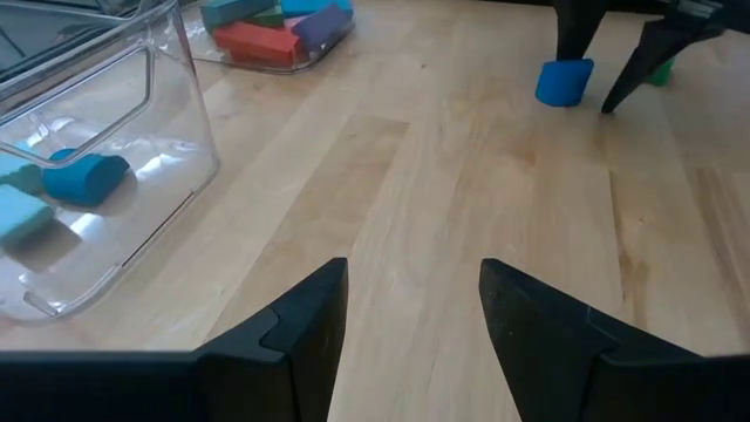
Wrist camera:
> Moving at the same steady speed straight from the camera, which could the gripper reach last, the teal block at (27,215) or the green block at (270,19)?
the green block
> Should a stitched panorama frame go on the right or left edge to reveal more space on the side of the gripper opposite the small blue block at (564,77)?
left
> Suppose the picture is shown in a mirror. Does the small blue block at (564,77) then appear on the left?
yes
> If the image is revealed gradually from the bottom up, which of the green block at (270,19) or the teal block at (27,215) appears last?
the green block
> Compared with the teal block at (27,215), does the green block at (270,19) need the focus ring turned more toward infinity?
yes
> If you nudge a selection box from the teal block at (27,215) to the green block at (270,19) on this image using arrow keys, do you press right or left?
right
